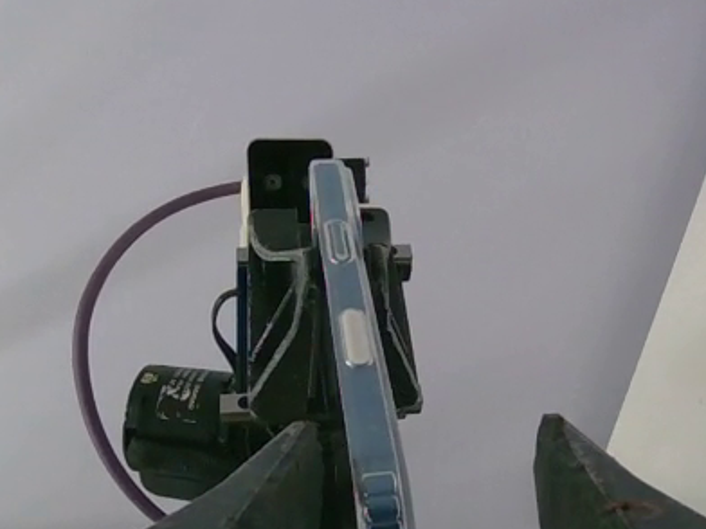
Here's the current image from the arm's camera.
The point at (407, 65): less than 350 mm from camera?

No

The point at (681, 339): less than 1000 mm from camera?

Yes

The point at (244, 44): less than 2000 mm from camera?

Yes

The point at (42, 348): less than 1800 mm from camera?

Yes

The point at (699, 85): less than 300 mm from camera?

No

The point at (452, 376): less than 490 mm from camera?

No

